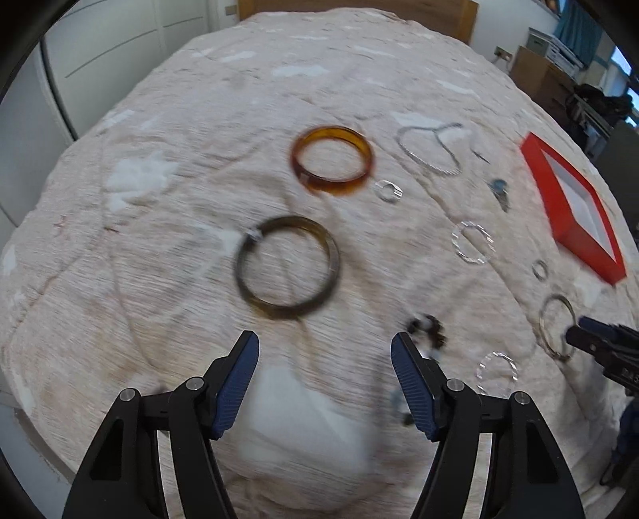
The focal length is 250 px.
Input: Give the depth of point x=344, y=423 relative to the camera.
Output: 0.121 m
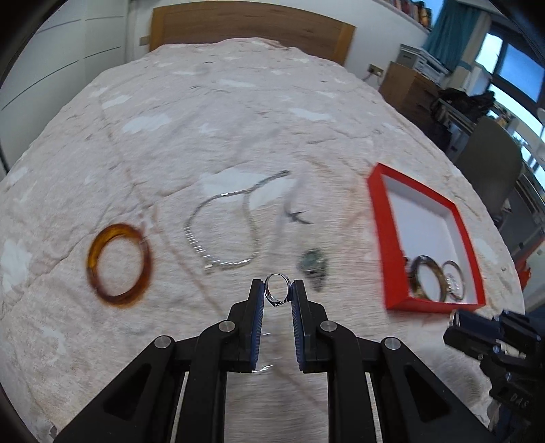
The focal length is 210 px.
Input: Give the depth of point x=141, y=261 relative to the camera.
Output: 0.158 m
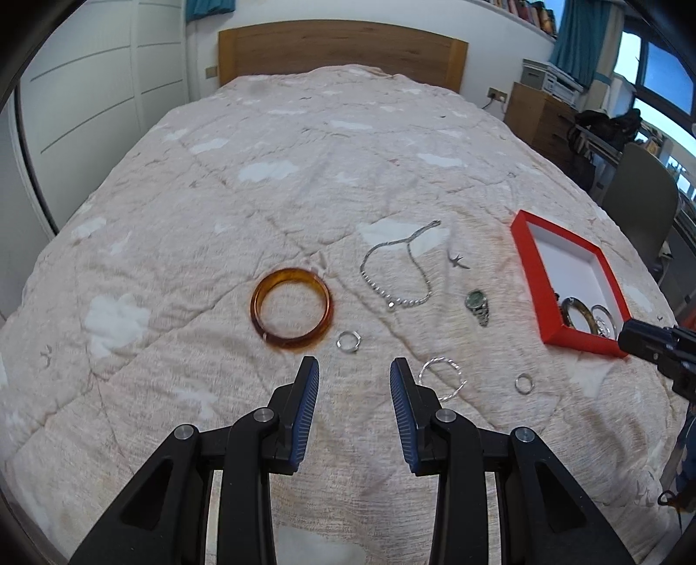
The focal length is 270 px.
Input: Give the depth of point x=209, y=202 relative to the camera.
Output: 0.333 m
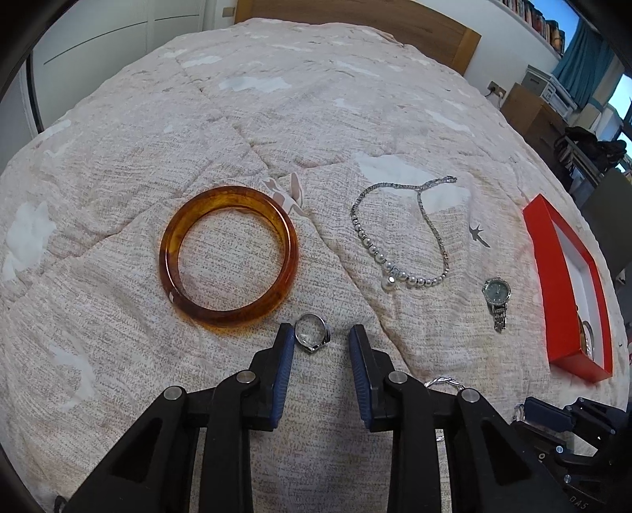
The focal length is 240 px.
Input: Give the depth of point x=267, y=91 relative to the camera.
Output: 0.242 m
